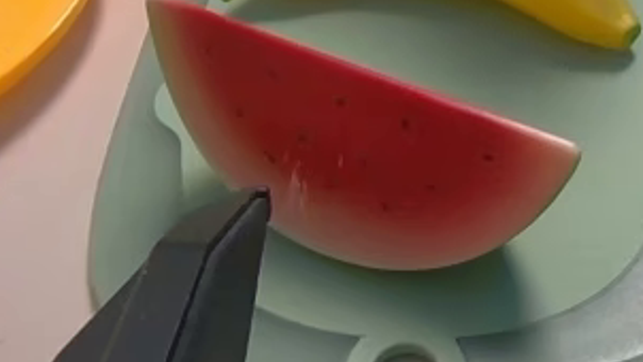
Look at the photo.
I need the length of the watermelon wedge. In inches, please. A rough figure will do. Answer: 4 inches.
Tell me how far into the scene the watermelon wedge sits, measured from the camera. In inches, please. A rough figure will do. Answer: 9 inches.
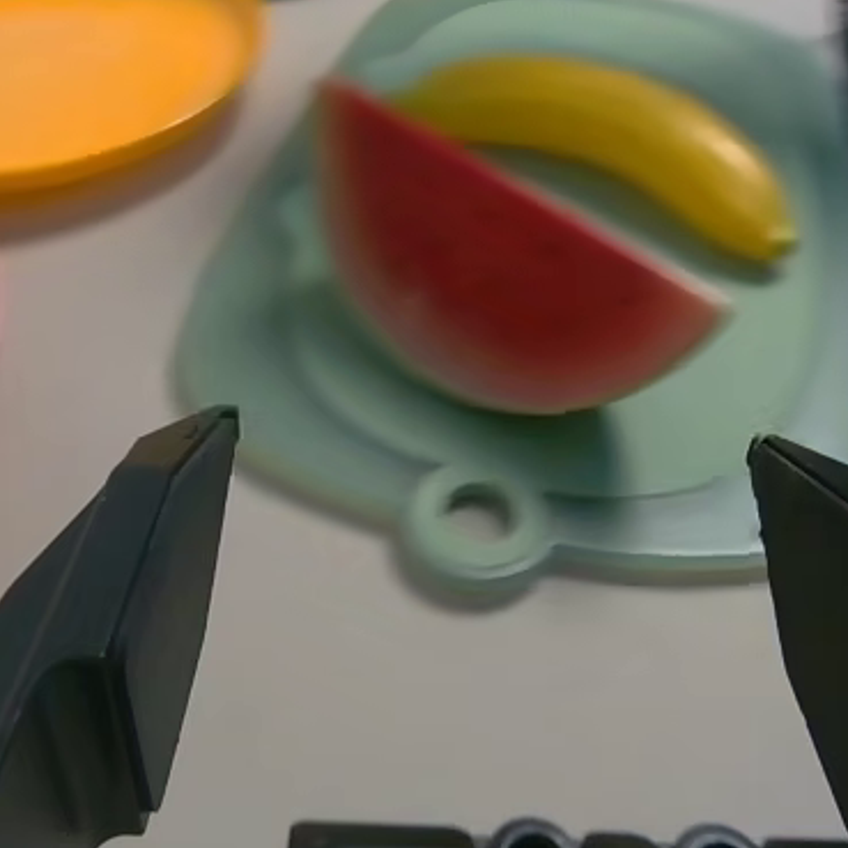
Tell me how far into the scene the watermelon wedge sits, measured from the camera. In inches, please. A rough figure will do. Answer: 9 inches.
